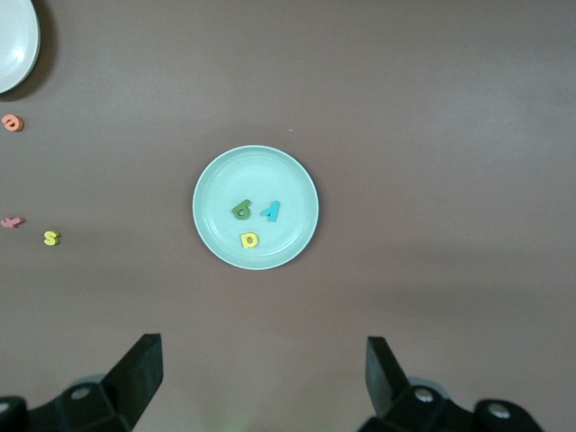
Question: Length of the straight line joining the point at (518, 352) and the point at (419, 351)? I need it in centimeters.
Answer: approx. 17.1cm

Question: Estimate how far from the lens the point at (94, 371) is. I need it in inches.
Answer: approx. 25.0in

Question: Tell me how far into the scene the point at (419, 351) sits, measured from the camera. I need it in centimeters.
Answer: approx. 60.7cm

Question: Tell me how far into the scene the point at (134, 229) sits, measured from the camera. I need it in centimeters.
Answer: approx. 58.7cm

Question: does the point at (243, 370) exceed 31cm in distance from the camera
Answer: yes

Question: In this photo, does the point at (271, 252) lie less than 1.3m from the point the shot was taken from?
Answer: yes

